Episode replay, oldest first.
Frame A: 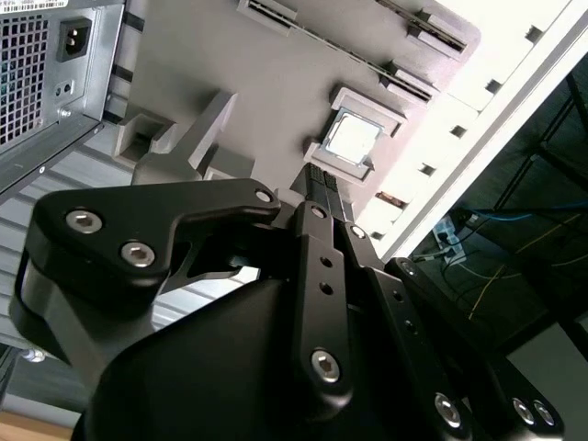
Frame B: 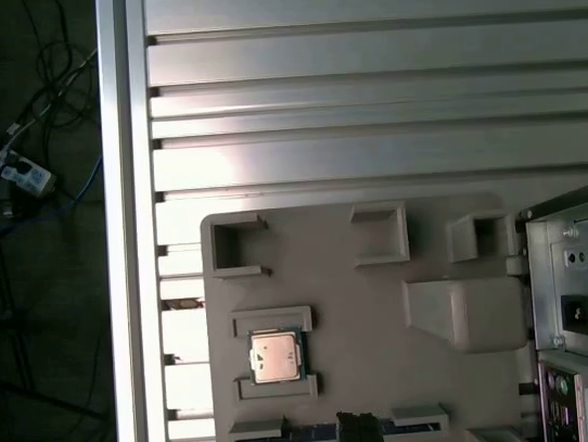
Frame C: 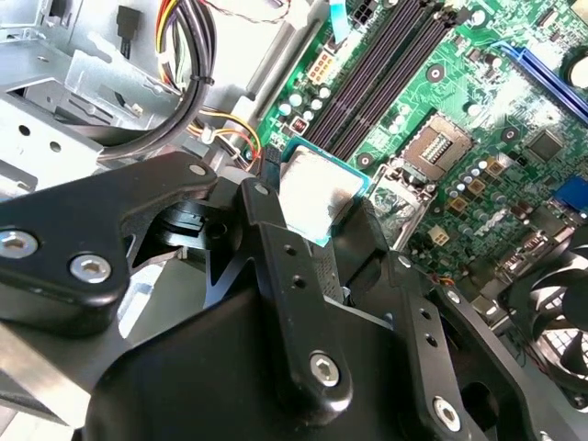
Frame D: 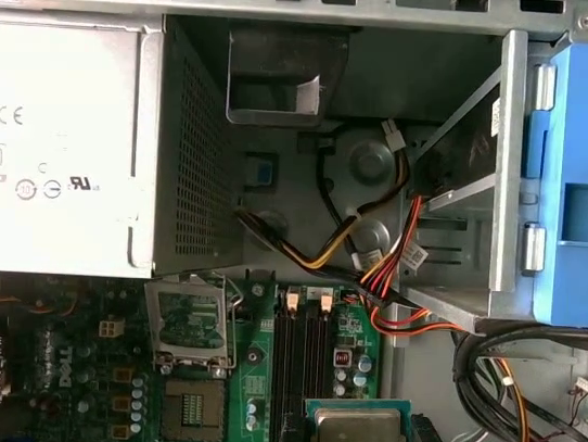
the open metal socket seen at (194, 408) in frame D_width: 0.04 meters
